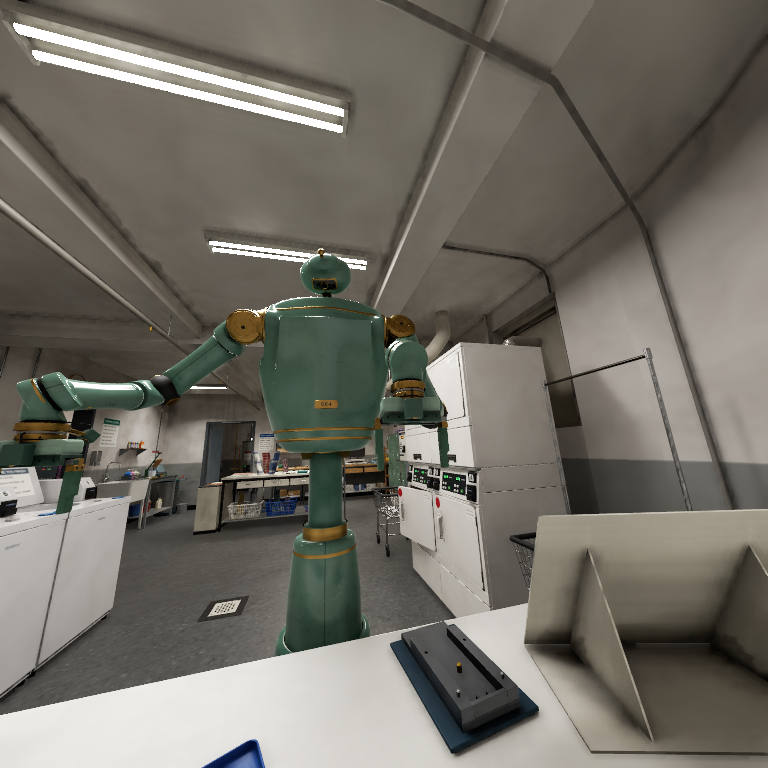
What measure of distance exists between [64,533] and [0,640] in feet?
1.709

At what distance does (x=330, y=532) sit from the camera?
730 mm

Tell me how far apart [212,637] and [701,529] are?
2.732 metres

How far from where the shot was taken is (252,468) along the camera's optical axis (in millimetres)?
7104

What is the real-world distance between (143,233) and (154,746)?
2.725 meters

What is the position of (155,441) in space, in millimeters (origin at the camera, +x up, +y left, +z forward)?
(-1343, 5339, 6399)

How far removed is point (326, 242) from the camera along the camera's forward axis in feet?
7.159

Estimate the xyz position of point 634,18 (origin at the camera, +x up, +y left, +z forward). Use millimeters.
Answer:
(1449, -993, 1086)

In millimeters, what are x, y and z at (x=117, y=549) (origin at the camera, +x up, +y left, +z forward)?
(-1381, 2224, 2286)

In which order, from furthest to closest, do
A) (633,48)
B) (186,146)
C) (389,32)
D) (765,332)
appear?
(186,146)
(765,332)
(633,48)
(389,32)

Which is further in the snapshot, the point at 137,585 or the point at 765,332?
the point at 137,585

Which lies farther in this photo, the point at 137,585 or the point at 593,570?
the point at 137,585

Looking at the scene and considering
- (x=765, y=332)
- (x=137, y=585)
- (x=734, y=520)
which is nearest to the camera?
(x=734, y=520)

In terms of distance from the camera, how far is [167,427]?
687.0 cm

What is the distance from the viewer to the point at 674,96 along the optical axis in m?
1.340

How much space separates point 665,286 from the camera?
5.627 ft

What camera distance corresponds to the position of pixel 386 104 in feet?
4.344

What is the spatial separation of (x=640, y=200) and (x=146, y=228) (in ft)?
11.336

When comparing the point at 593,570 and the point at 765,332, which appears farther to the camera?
the point at 765,332

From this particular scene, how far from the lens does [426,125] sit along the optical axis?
1417 millimetres

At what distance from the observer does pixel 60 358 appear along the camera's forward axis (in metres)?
3.974

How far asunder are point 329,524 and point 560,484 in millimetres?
1842

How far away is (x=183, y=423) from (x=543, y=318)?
8.101m
